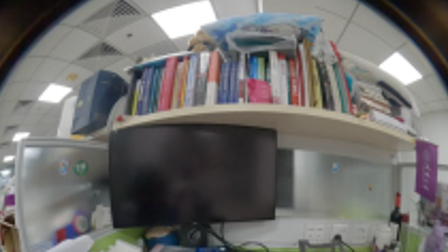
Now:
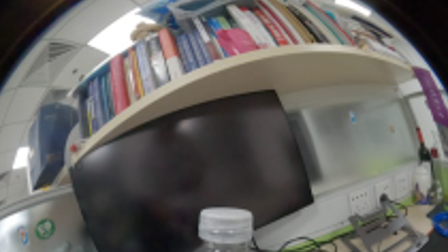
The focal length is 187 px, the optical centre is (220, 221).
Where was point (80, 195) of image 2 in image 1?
[111, 154]
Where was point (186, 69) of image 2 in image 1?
[219, 95]
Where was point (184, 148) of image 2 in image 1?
[197, 151]
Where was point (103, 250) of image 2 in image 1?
[114, 199]
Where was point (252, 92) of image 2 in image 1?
[259, 127]
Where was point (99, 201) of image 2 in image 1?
[125, 164]
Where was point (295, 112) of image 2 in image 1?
[288, 150]
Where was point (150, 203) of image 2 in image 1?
[161, 179]
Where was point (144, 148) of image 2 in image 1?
[170, 140]
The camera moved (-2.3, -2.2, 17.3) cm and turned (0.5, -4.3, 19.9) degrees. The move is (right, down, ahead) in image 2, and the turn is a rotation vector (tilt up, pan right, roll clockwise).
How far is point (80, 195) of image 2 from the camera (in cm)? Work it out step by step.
Match in image 1: (111, 154)
Lens distortion: too large to triangulate
Depth ~ 34.2 cm
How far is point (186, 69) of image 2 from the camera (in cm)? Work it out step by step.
Match in image 1: (219, 95)
Lens distortion: too large to triangulate
Depth ~ 31.6 cm
